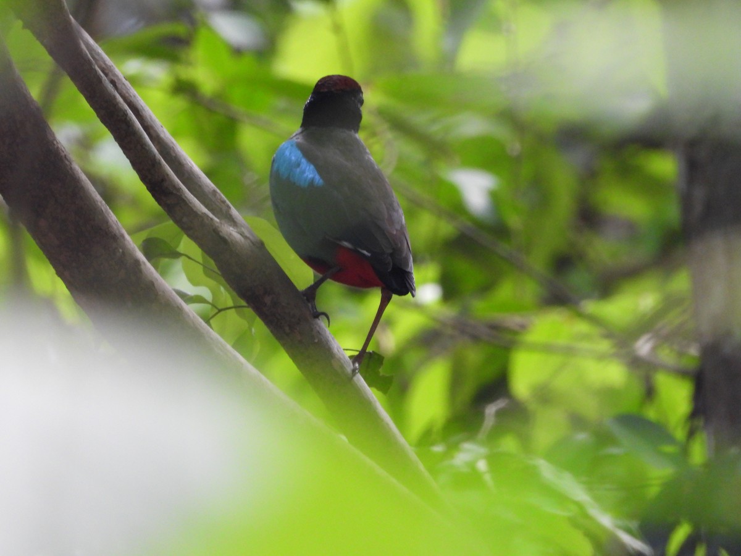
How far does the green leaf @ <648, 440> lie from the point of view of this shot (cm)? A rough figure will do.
~88 cm

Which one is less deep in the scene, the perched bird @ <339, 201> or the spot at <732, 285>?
the perched bird @ <339, 201>

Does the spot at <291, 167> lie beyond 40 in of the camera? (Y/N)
N

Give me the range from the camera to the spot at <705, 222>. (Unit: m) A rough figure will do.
~1.18 m

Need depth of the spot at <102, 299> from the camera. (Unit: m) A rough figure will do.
~0.52 m

